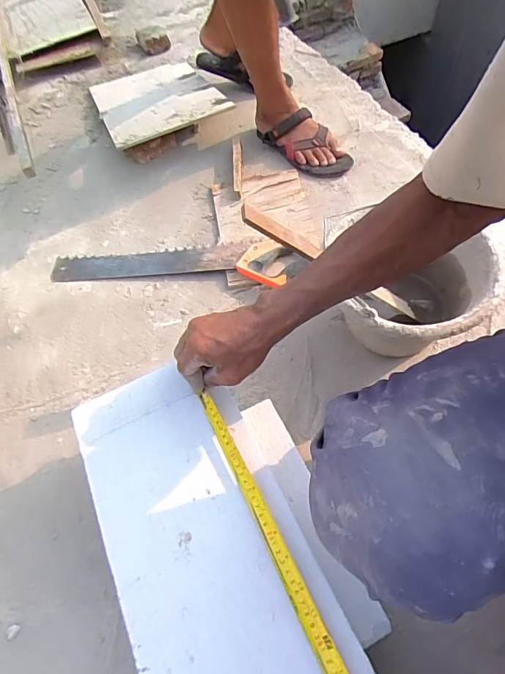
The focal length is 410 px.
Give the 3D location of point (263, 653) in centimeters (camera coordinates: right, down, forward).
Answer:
(1.0, 29.7, 38.0)

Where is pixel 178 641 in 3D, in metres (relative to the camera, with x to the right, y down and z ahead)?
(-0.072, 0.295, 0.392)

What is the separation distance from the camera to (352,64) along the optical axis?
1.976 m

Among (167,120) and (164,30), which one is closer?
(167,120)

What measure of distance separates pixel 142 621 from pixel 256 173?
35.10 inches

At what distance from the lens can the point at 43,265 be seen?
88.9 centimetres

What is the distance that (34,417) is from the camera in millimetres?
705

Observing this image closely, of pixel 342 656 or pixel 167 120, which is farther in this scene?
pixel 167 120

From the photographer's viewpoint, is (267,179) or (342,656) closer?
(342,656)

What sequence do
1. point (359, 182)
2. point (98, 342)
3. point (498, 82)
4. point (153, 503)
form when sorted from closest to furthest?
1. point (498, 82)
2. point (153, 503)
3. point (98, 342)
4. point (359, 182)

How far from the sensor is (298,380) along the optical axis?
27.62 inches

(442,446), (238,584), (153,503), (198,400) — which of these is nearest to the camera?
(442,446)

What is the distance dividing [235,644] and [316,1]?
2707 mm

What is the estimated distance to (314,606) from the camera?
1.276ft

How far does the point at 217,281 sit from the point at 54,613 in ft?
1.928

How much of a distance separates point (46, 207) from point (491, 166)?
0.993m

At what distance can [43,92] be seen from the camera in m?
1.345

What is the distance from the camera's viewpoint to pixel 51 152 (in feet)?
3.795

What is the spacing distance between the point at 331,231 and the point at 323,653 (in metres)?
0.531

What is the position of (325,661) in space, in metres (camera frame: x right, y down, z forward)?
(0.067, 0.296, 0.369)

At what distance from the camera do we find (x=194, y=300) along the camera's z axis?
31.74 inches

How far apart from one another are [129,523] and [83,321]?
0.467 metres

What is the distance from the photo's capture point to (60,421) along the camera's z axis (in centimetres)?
69.4
